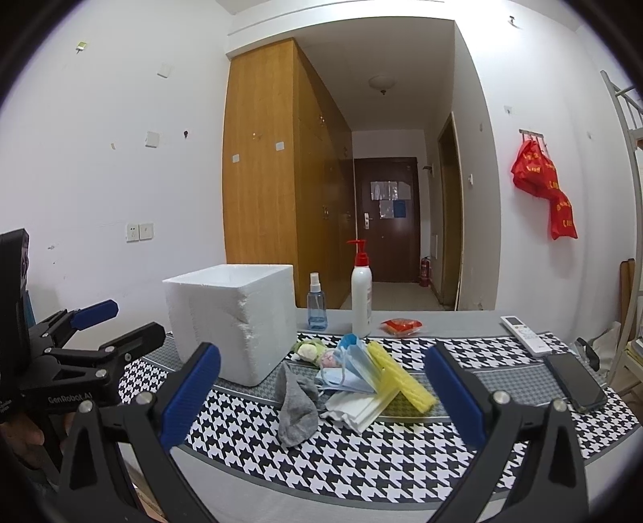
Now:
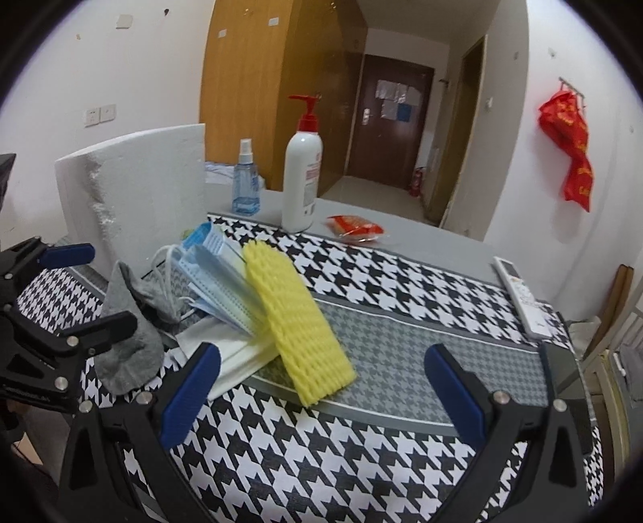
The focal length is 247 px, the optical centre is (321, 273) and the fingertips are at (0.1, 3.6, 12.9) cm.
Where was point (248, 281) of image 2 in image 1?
[374, 361]
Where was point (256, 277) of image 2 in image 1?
[380, 358]
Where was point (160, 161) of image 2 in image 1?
[275, 293]
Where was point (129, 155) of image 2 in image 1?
[263, 289]
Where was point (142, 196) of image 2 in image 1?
[269, 319]
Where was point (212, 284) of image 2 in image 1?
[359, 366]
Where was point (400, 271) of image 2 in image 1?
[439, 346]
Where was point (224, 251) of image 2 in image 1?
[363, 347]
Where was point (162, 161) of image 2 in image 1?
[276, 294]
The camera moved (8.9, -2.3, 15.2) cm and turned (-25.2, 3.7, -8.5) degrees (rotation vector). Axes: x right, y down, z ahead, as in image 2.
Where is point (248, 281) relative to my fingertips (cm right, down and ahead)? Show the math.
Same point in image 1: (374, 361)
Lens distortion: small
Without the rotation = (374, 361) rotated by (25.2, -3.7, 8.5) degrees = (350, 254)
Disparity in x = 350 - 248 = 102 px
Pixels from centre = 350 - 321 = 29 px
Depth = (focal length * move right - pixels from centre * move ahead) / disparity = (247 * 8.9 - 29 * 15.2) / 102 = (2198.3 - 440.8) / 102 = 1757.5 / 102 = 17.2 cm
Right of the camera: about -5.3 cm
Down from the camera: about 0.5 cm
Offset = (right, down, depth) - fingertips = (-5.3, 0.5, 17.2) - (0.1, 3.6, 12.9) = (-5.4, -3.1, 4.3) cm
Between the fingers? no
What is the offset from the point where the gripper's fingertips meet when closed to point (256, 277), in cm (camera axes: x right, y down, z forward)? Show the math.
Same point in image 1: (380, 358)
Lens distortion: too large to triangulate
Estimated depth: about 15.4 cm
Right of the camera: about -4.2 cm
Down from the camera: about 0.2 cm
Offset = (right, down, depth) - fingertips = (-4.2, 0.2, 15.4) - (0.1, 3.6, 12.9) = (-4.3, -3.4, 2.5) cm
Between the fingers? no
